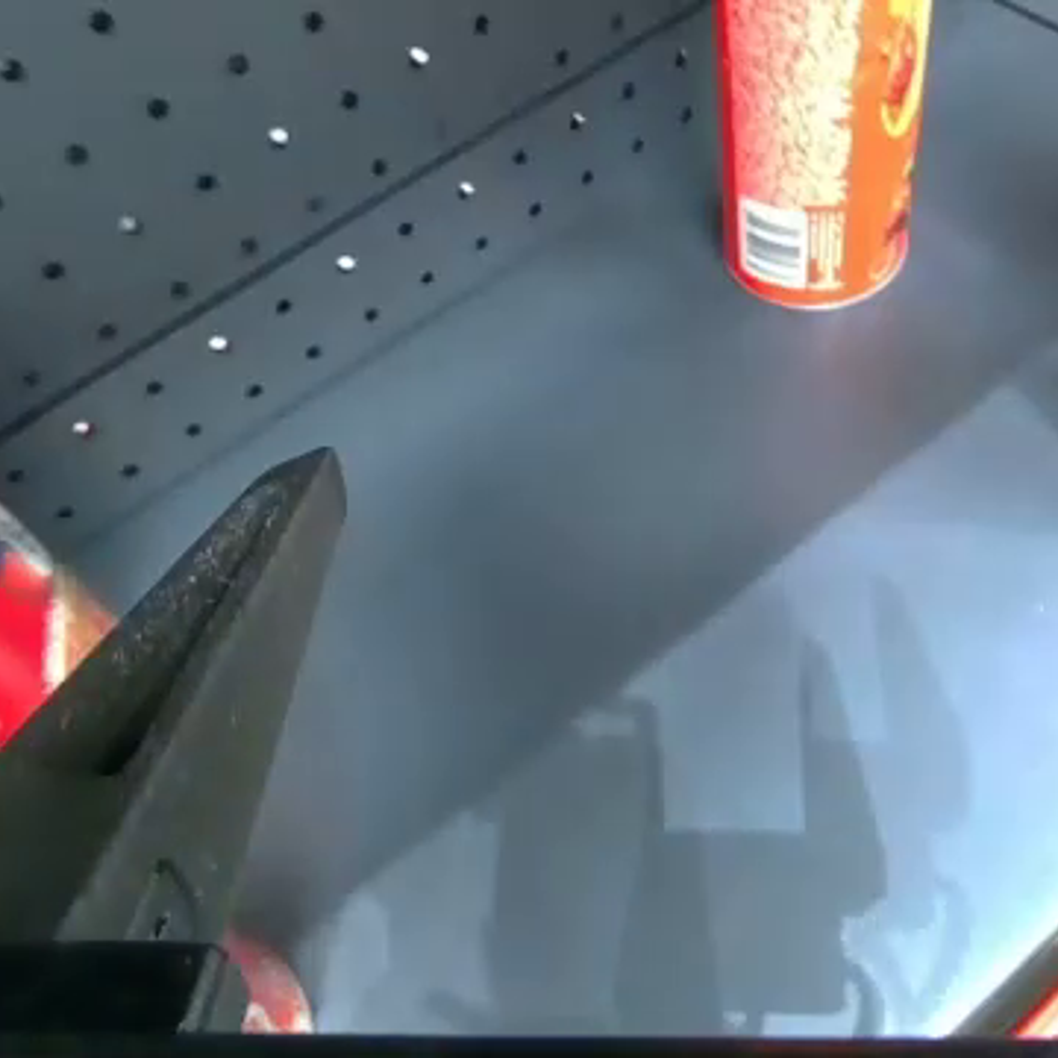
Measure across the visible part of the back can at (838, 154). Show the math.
Real span ≈ 5.7 cm
Endpoints: (724, 154), (915, 154)
Apparent span = 915 - 724 = 191 px
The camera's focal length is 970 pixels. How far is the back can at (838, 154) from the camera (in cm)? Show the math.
Distance = focal length * real span / apparent span = 970 * 5.7 / 191 = 28.9 cm
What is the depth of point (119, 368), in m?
0.296
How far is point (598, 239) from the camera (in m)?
0.369
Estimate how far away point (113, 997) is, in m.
0.062
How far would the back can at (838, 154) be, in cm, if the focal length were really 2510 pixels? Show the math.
Distance = focal length * real span / apparent span = 2510 * 5.7 / 191 = 74.9 cm
